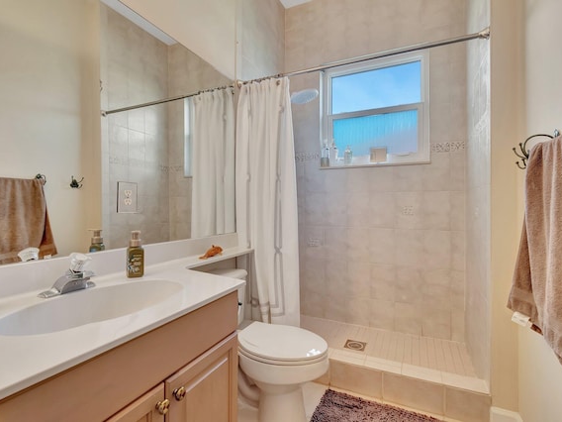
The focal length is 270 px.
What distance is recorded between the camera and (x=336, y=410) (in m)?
1.48

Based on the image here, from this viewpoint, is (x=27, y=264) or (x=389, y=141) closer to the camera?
(x=27, y=264)

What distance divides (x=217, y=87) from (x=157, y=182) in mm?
823

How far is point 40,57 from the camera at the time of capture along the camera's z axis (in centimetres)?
99

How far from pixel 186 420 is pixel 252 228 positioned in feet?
3.89

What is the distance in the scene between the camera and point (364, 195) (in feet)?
7.25

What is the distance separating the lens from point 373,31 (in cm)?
218

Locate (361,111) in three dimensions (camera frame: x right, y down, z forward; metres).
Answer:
(0.69, -0.84, 2.28)

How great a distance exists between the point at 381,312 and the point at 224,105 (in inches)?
78.3

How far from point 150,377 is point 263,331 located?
2.77ft

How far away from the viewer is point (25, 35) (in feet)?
3.12

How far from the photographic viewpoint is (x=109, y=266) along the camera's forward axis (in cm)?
116

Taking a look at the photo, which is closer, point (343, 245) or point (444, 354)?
point (444, 354)

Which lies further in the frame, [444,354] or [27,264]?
[444,354]

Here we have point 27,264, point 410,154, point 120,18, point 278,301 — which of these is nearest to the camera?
point 27,264

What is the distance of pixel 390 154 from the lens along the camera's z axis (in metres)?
2.17

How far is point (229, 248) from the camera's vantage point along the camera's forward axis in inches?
74.2

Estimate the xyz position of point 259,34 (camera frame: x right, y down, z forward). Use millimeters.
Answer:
(-166, -1413, 2183)

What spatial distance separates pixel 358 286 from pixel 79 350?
202 centimetres

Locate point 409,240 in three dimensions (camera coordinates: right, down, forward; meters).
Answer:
(1.00, 0.23, 2.08)

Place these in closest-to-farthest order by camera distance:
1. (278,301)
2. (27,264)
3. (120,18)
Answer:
(27,264) → (120,18) → (278,301)

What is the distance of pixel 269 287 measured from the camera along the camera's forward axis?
179 centimetres

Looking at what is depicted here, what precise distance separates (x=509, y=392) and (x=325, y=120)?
7.03 ft
